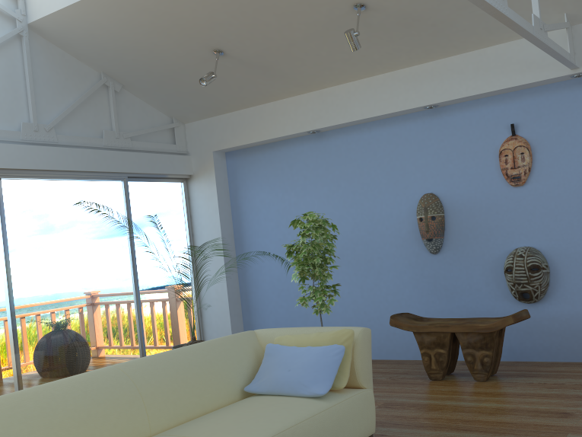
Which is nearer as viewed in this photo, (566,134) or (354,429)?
(354,429)

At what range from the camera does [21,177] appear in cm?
562

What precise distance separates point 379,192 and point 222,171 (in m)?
1.83

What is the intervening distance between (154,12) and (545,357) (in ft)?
13.7

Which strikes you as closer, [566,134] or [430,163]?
[566,134]

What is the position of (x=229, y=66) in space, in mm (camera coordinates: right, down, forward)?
(-550, -1355, 6093)

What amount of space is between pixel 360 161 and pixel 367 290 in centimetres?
121

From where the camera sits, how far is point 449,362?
16.9ft

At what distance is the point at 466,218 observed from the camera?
5725mm

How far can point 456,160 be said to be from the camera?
5760mm

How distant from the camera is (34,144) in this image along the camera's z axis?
5.80 m

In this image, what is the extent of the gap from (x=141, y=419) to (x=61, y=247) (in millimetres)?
3063

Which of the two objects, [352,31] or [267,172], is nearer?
[352,31]

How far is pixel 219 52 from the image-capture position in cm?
587

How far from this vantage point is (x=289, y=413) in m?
3.23

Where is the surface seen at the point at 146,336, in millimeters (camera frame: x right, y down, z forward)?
(-1416, 1161, 6603)

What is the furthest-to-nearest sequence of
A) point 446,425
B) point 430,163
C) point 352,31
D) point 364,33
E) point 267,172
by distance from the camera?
point 267,172, point 430,163, point 364,33, point 352,31, point 446,425

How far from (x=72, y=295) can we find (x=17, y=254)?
24.5 inches

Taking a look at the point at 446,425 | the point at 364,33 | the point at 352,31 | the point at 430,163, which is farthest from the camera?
the point at 430,163

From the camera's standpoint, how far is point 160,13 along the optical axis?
5.46 m

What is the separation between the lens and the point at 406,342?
19.9 ft

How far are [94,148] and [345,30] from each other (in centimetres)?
257

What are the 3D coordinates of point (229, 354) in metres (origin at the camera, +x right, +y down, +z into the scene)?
(-0.35, 0.78, 3.84)
